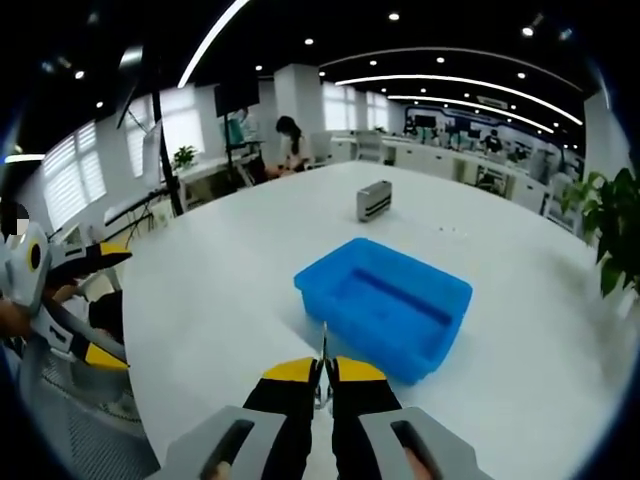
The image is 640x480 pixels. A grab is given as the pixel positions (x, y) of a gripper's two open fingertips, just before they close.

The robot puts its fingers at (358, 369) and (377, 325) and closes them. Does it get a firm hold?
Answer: Yes

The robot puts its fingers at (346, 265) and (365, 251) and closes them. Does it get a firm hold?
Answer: No

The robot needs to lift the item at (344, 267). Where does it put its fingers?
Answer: [[339, 352], [369, 321]]

